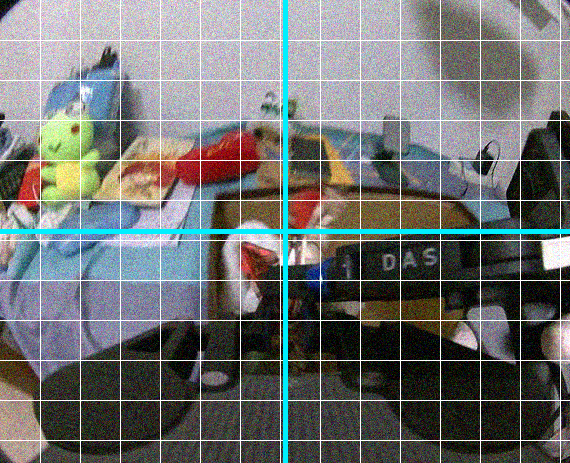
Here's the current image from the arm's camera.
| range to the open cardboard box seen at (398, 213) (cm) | 30.5 |
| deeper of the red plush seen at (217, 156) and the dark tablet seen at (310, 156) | dark tablet |
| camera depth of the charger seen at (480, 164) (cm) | 56.7 |
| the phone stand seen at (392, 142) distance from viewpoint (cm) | 50.6 |
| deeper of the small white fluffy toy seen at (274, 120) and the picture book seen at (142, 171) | small white fluffy toy |
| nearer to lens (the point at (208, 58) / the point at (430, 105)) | point at (208, 58) |
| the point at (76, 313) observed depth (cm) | 22.4 |
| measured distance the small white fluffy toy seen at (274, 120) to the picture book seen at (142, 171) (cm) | 27.3 |
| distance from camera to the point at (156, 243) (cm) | 32.8 |
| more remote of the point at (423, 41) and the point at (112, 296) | point at (423, 41) |
